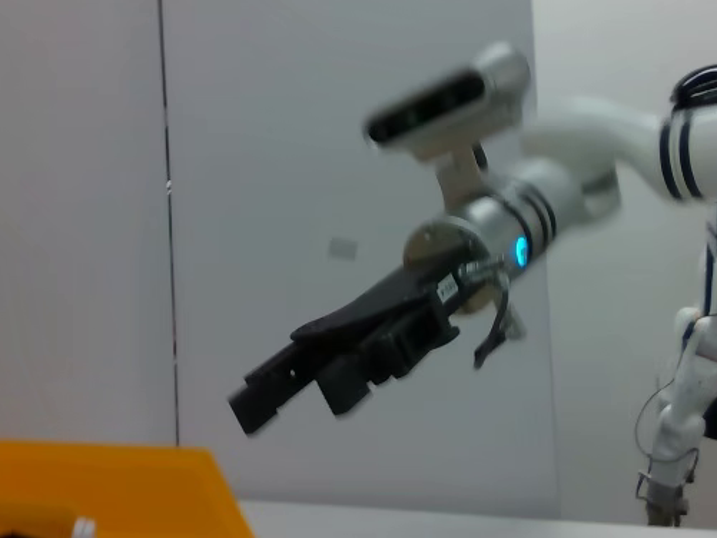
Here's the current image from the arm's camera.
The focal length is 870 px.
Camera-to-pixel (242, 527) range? approx. 568mm
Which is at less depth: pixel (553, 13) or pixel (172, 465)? pixel (172, 465)
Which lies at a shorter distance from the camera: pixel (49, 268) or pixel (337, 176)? pixel (49, 268)
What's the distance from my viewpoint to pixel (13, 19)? approx. 716mm
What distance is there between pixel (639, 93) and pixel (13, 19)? approx. 1961mm
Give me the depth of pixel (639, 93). approx. 2363mm
